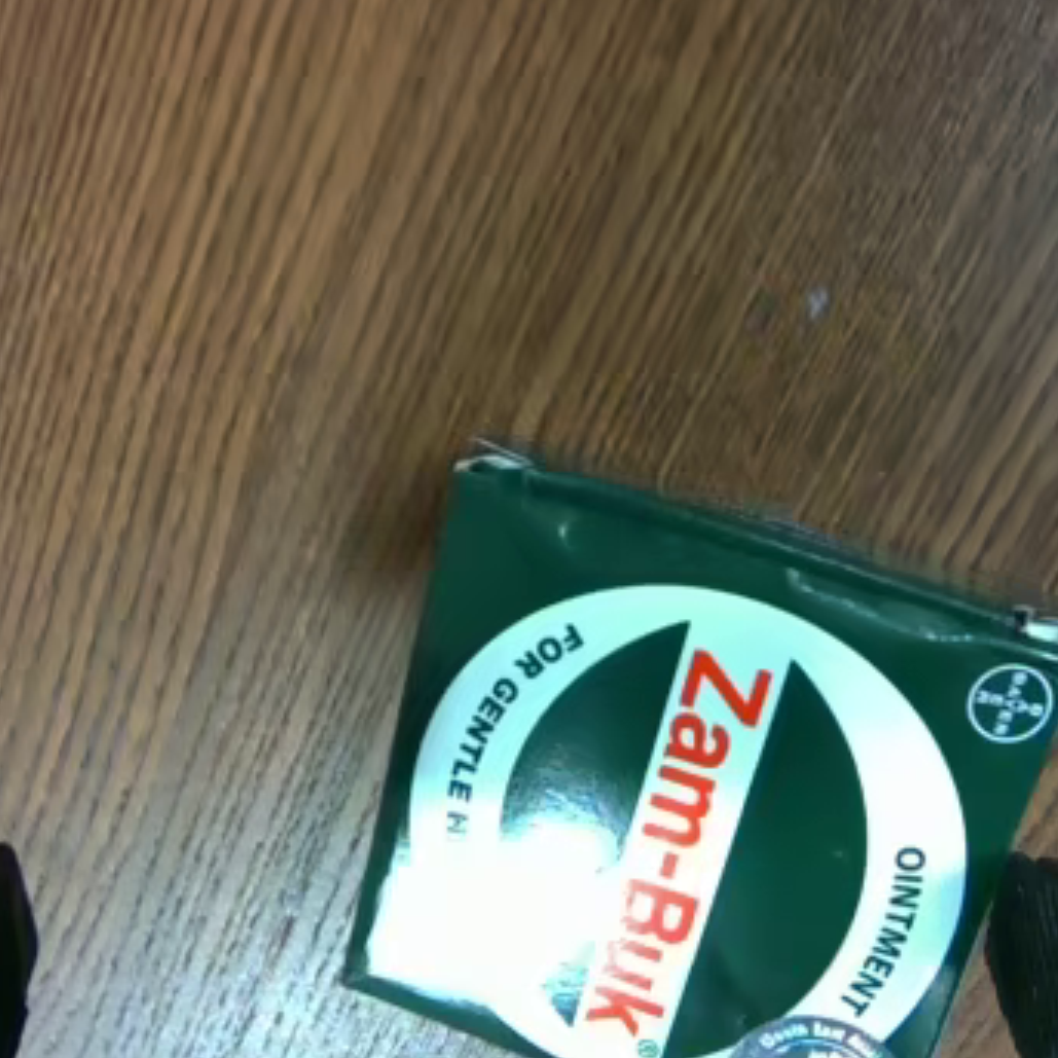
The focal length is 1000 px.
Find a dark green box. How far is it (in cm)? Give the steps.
Location: (726, 732)
Opposite edges: (397, 725), (993, 884)
Apparent size = √((993 - 397)² + (884 - 725)²) = 617 px
Physical size ≈ 6.1 cm
Distance from the camera = focal length × physical size / apparent size = 1000 × 6.1 / 617 = 9.9 cm
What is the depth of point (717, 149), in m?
0.12
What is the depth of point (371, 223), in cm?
12.6
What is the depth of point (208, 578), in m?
0.14
